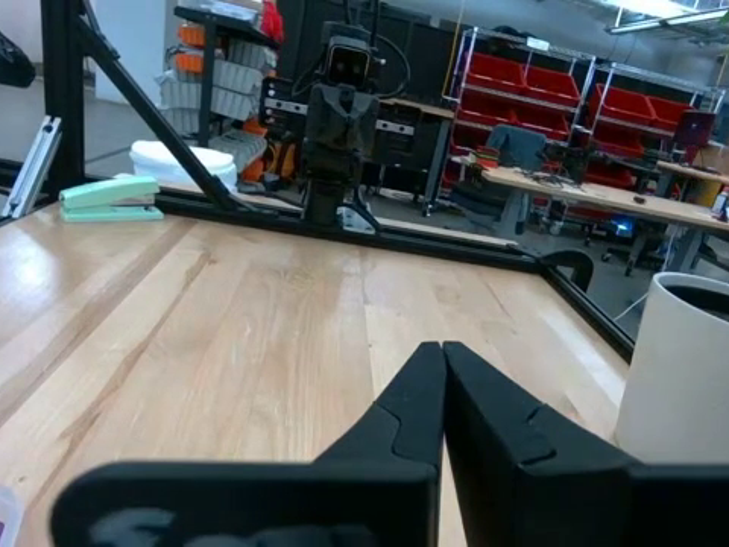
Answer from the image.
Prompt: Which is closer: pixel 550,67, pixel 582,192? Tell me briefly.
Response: Between pixel 550,67 and pixel 582,192, the one more in the foreground is pixel 582,192.

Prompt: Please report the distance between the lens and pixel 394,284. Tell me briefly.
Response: Relative to the camera, pixel 394,284 sits at a depth of 63 cm.

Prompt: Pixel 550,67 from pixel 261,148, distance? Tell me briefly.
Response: The distance from pixel 550,67 to pixel 261,148 is 303 cm.

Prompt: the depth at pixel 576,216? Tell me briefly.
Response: In this image, the depth of pixel 576,216 is roughly 459 cm.

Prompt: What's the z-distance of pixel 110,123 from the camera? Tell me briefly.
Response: In camera coordinates, pixel 110,123 has a depth of 504 cm.

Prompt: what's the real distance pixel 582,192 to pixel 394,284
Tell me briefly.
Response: Going straight from pixel 582,192 to pixel 394,284 covers 226 cm.

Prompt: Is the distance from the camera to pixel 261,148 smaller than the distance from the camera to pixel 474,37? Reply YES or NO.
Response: YES

